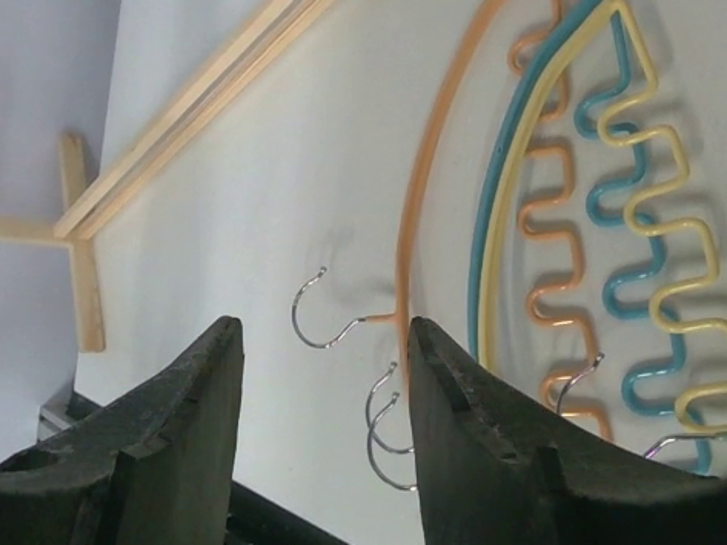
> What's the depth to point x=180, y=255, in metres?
~0.615 metres
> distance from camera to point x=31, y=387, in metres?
~0.794 metres
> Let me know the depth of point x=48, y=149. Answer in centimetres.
~77.1 centimetres
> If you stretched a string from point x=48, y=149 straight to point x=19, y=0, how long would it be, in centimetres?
~17.0 centimetres
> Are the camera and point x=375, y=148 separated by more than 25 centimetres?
yes
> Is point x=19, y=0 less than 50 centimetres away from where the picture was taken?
no
